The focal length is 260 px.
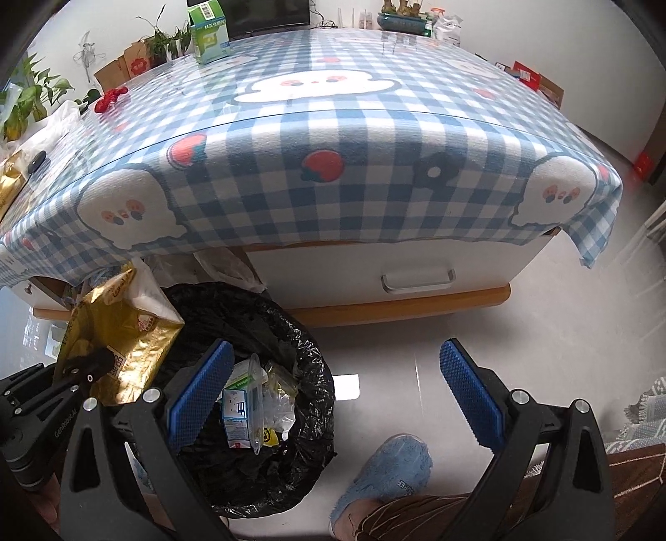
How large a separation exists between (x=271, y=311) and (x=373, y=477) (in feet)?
1.15

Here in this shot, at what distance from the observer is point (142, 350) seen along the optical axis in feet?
0.49

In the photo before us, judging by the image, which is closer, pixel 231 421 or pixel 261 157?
pixel 261 157

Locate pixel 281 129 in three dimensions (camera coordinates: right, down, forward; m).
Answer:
(-0.030, -0.073, 0.116)

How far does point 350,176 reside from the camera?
138 millimetres

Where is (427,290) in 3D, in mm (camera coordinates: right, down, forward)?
(117, 26, 329)

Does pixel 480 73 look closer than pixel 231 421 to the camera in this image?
Yes

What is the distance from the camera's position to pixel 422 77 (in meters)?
0.18

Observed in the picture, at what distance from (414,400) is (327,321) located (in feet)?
0.88

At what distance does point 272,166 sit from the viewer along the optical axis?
0.13 meters

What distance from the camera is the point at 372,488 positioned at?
0.32m

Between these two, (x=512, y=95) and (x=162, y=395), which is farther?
(x=512, y=95)

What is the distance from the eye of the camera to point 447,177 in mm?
140

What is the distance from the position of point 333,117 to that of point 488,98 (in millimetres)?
167

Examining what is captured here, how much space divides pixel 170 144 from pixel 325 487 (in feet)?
1.82

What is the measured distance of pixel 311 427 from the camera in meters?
0.21

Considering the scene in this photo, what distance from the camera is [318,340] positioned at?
1.721 feet
